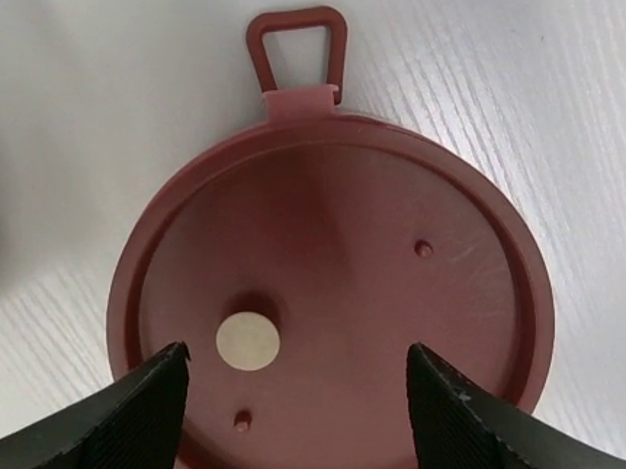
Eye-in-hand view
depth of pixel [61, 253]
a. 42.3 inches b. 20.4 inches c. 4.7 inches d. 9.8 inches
d
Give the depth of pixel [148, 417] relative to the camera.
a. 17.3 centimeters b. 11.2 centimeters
b
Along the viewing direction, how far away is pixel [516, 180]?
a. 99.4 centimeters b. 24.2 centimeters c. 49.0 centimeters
b
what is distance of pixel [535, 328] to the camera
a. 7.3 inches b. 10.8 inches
a
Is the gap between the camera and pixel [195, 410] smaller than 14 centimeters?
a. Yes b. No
b
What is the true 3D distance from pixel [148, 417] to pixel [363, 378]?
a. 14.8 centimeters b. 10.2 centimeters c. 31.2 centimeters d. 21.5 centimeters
b
